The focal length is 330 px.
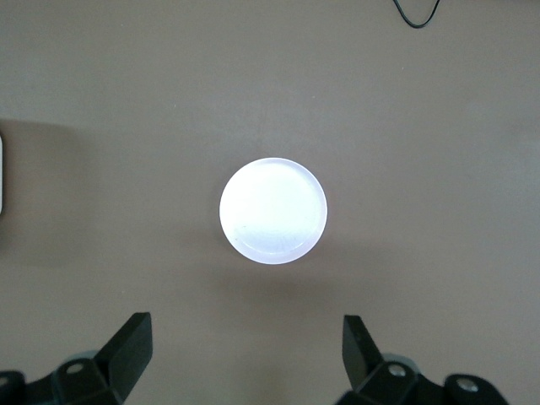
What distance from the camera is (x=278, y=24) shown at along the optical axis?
1.800 feet

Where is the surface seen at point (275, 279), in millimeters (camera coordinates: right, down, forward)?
(6, 137, 590)

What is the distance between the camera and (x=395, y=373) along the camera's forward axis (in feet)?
0.336

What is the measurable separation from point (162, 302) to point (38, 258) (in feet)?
0.786

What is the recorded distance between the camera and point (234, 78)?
1.829 ft

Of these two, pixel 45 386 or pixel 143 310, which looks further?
pixel 143 310

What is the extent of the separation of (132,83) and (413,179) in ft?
1.693

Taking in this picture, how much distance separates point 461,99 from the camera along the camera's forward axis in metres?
0.558

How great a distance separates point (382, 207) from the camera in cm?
57.7

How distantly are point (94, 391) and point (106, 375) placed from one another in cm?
1.8

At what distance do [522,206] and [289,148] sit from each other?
1.399ft

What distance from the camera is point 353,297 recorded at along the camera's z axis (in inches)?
23.32

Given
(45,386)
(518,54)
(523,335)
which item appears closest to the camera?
(45,386)

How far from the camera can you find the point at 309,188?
1.851ft

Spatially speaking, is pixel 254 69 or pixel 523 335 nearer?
pixel 254 69

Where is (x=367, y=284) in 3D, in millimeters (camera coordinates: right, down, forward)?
(173, 147, 590)

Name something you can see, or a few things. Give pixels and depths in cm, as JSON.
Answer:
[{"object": "white plate", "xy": [274, 212], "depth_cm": 57.2}]

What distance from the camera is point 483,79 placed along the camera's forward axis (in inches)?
21.84
